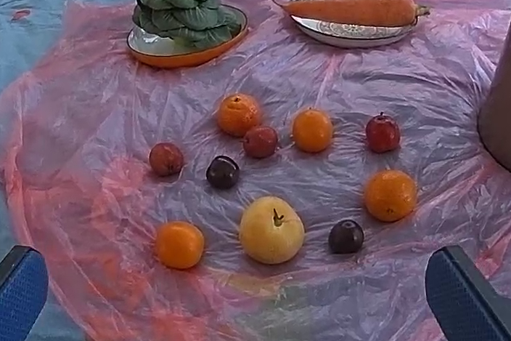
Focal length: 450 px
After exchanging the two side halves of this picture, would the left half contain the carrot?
Yes.
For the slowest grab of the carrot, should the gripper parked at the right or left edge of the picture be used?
Left.
